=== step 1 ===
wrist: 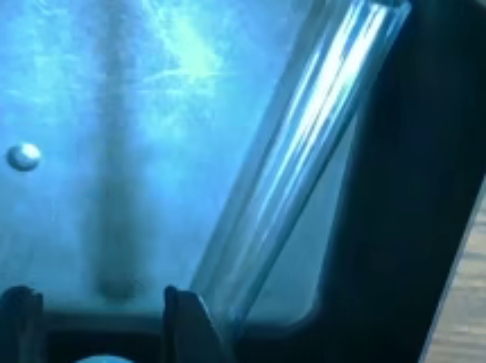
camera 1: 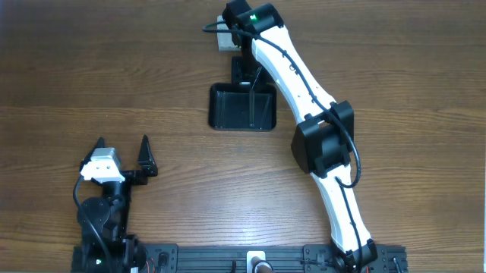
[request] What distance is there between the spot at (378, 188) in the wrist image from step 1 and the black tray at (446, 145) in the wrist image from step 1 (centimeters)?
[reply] 2.9 centimeters
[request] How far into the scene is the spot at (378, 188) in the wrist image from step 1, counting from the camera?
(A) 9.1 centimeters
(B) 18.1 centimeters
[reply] (B) 18.1 centimeters
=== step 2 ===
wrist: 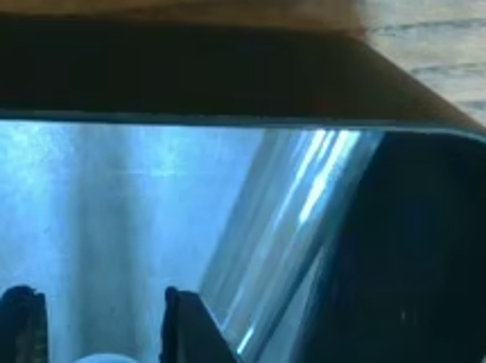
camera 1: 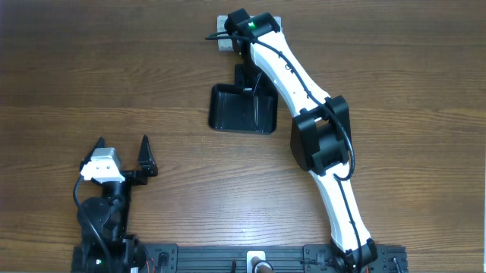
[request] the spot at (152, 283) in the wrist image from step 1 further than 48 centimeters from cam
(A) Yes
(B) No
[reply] (B) No
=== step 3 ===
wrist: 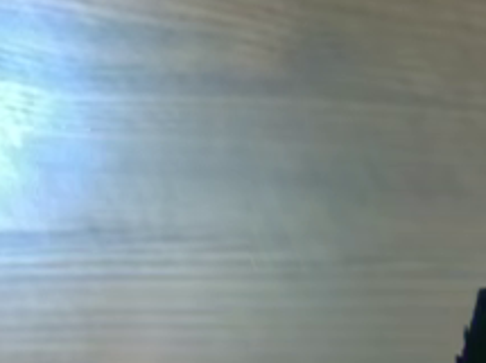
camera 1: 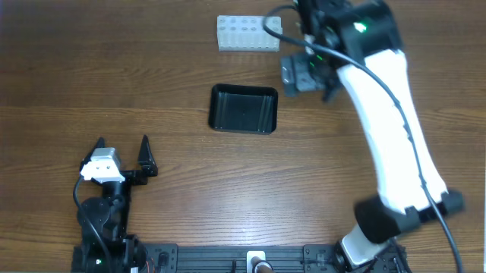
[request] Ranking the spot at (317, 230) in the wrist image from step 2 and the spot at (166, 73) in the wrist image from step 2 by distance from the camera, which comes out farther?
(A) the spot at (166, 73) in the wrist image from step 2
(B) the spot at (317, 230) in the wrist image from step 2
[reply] (B) the spot at (317, 230) in the wrist image from step 2
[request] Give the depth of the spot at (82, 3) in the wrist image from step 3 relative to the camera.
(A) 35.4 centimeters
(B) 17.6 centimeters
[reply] (A) 35.4 centimeters
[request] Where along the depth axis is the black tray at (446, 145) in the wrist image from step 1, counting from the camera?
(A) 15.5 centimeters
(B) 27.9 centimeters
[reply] (A) 15.5 centimeters
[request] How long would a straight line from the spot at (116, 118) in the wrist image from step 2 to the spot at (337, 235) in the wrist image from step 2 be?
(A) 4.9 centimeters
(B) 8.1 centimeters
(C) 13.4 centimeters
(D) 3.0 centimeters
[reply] (B) 8.1 centimeters
